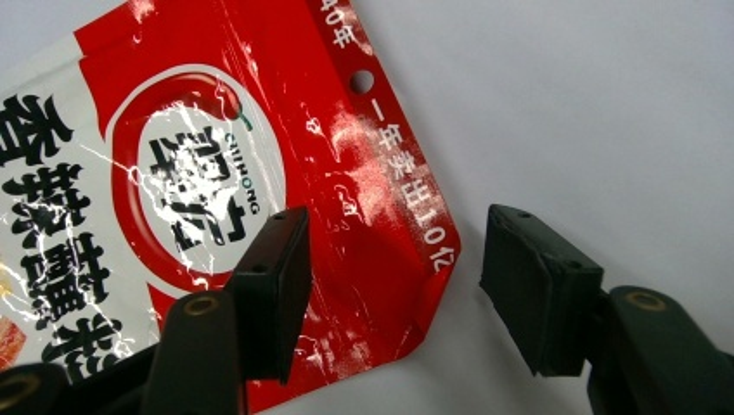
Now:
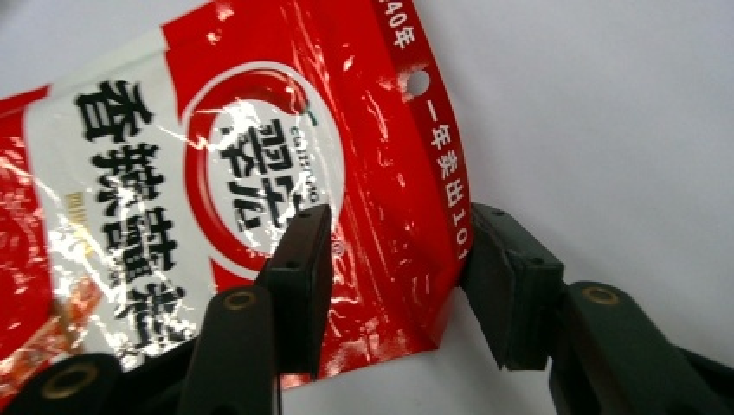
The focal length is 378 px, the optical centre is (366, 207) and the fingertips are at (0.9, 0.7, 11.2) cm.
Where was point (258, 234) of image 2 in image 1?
[199, 253]
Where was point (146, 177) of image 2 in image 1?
[68, 201]
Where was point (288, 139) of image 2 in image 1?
[223, 147]
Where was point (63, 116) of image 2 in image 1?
out of view
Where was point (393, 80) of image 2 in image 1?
[335, 79]
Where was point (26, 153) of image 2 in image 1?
out of view
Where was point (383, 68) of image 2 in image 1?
[322, 67]
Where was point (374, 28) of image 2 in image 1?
[310, 26]
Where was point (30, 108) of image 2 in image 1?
out of view
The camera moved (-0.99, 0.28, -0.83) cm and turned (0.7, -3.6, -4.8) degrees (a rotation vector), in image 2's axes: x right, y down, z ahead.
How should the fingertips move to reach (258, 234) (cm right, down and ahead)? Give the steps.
In image 1: (199, 253)
Lens distortion: small
With the camera's turn undone = (199, 253) rotated by (-0.7, 3.6, 4.8) degrees = (223, 244)
Disparity in x = 223 - 258 = -35 px
Pixels from centre = 223 - 366 = -143 px
Depth = (focal length * move right - pixels from centre * move ahead) / disparity = (378 * (-0.99) - (-143) * (-0.83)) / (-35) = (-374.22 - 118.69) / (-35) = -492.91 / (-35) = 14.1 cm
Right of the camera = (x - centre x) * depth / focal length = (258 - 366) * 14.1 / 378 = -4.0 cm
Down from the camera = (y - centre y) * depth / focal length = (234 - 207) * 14.1 / 378 = 1.0 cm
Offset = (right, down, depth) - fingertips = (-4.0, 1.0, 14.1) - (0.9, 0.7, 11.2) = (-4.9, 0.3, 2.9) cm
Between the fingers? no
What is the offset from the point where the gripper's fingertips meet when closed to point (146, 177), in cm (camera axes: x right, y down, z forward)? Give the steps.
In image 1: (68, 201)
Lens distortion: small
With the camera's turn undone = (68, 201) rotated by (-0.7, 3.6, 4.8) degrees = (106, 183)
Disparity in x = 106 - 146 = -40 px
Pixels from centre = 106 - 366 = -260 px
Depth = (focal length * move right - pixels from centre * move ahead) / disparity = (378 * (-0.99) - (-260) * (-0.83)) / (-40) = (-374.22 - 215.8) / (-40) = -590.02 / (-40) = 14.8 cm
Right of the camera = (x - centre x) * depth / focal length = (146 - 366) * 14.8 / 378 = -8.6 cm
Down from the camera = (y - centre y) * depth / focal length = (177 - 207) * 14.8 / 378 = -1.2 cm
Offset = (right, down, depth) - fingertips = (-8.6, -1.2, 14.8) - (0.9, 0.7, 11.2) = (-9.5, -1.9, 3.6) cm
Between the fingers? no
